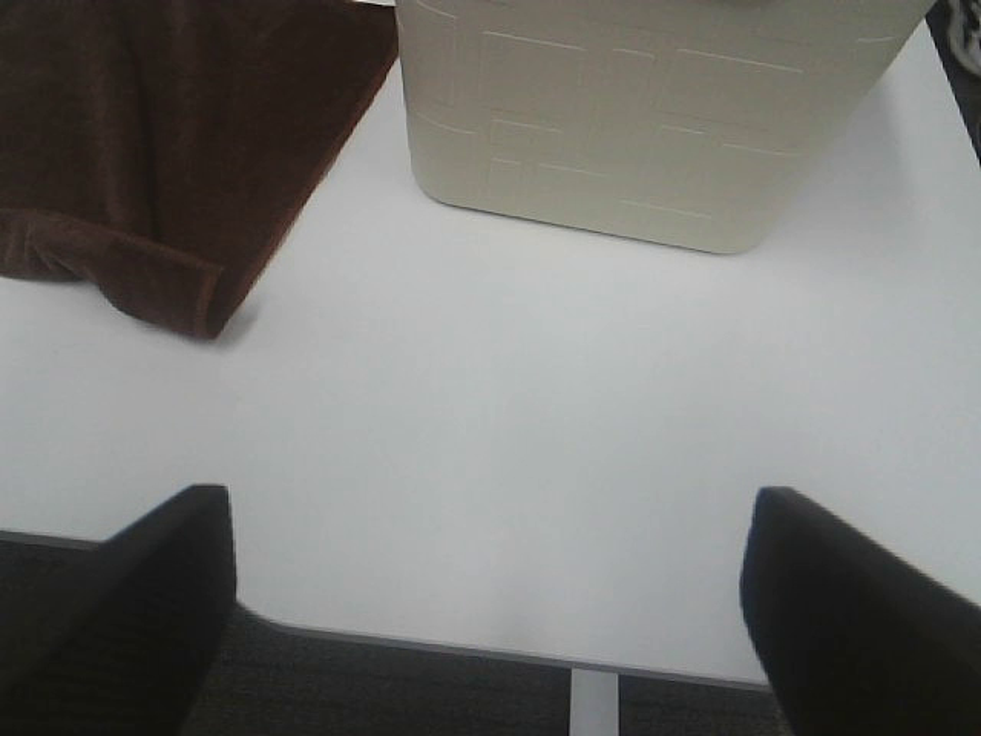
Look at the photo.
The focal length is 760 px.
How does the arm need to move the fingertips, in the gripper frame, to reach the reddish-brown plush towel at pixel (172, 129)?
0.184 meters left, 0.025 meters up and 0.384 meters forward
